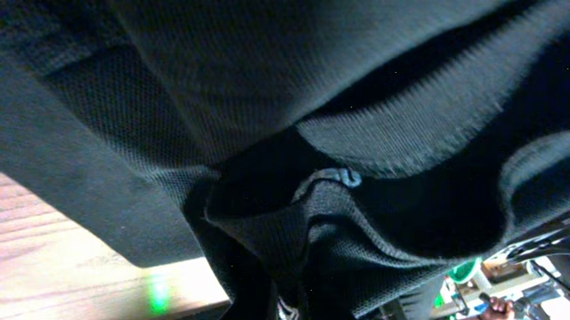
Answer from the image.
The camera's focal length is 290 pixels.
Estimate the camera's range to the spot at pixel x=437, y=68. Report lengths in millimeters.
70 millimetres

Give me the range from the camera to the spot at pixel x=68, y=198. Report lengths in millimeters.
112 millimetres

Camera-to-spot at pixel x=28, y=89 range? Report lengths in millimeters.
76 millimetres

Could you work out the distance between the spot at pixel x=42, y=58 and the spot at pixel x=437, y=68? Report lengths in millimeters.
92 millimetres

